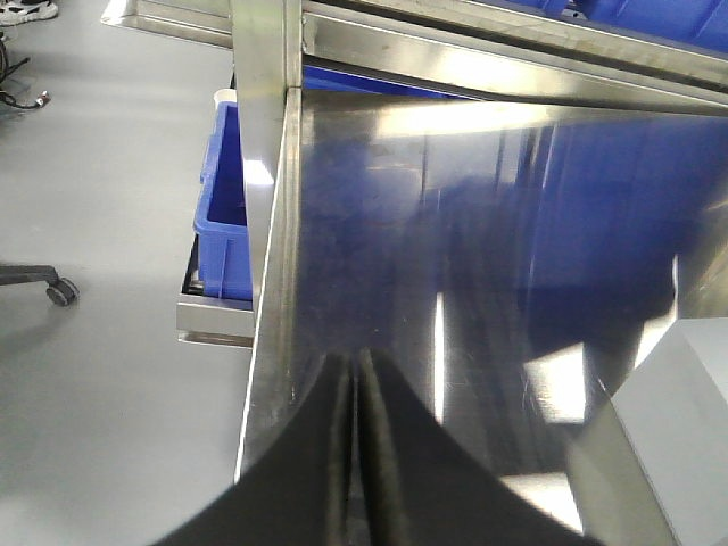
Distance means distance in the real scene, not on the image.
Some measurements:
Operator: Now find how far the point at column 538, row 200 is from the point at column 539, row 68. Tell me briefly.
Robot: It comes to 180 millimetres.
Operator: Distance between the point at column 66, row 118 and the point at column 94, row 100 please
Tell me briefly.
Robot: The distance is about 123 millimetres.
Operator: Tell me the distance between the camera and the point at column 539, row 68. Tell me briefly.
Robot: About 571 millimetres from the camera.
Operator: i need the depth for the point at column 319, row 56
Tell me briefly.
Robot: It's about 552 millimetres away.
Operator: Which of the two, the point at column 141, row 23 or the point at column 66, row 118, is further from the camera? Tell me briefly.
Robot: Looks like the point at column 66, row 118.
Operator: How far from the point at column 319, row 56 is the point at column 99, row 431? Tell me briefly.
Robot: I'd say 888 millimetres.
